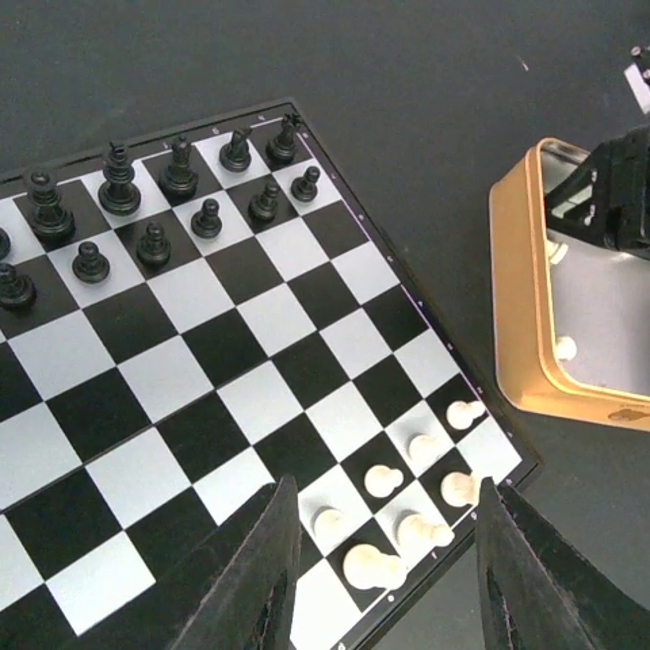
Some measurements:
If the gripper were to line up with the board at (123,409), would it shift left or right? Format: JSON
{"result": "left"}
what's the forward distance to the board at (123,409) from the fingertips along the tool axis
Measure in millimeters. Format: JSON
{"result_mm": 123}
